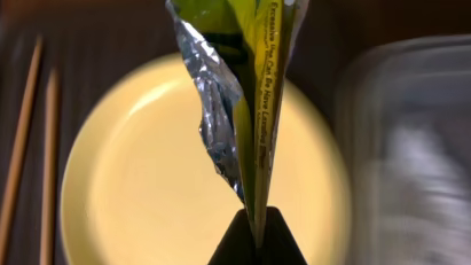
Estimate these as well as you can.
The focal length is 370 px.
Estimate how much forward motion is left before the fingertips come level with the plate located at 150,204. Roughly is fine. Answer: approx. 12cm
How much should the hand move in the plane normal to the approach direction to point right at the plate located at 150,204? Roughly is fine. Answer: 7cm left, then 9cm down
